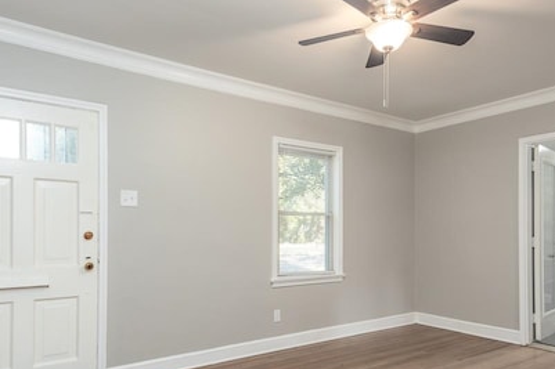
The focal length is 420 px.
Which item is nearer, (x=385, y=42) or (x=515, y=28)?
(x=385, y=42)

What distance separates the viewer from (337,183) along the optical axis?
4960 mm

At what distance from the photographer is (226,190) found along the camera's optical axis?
13.5 feet

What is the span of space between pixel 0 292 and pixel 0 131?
1.13 m

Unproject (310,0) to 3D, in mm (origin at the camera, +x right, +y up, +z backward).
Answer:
(217, 1151, -2800)

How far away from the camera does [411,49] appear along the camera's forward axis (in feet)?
11.4

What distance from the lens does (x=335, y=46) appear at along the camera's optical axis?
3.42 metres

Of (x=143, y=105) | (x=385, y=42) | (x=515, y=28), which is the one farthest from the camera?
(x=143, y=105)

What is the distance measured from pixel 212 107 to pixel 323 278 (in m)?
2.18

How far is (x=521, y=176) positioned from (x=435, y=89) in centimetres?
141

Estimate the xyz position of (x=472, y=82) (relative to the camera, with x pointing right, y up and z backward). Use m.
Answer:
(1.92, 0.99, -4.17)

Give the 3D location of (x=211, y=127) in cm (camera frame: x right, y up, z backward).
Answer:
(-62, 52, -409)

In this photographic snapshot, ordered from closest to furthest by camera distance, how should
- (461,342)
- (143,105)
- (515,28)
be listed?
(515,28) < (143,105) < (461,342)

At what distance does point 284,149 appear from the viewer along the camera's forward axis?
4.65 metres

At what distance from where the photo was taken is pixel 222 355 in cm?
388

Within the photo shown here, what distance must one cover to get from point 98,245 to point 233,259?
1217 millimetres

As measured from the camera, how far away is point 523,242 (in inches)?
176

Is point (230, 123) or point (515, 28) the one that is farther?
point (230, 123)

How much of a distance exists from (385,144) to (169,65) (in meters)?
2.86

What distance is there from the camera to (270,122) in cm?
449

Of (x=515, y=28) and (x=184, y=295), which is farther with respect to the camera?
(x=184, y=295)

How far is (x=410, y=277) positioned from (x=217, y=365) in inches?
115

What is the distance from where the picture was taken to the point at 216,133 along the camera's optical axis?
13.5 feet
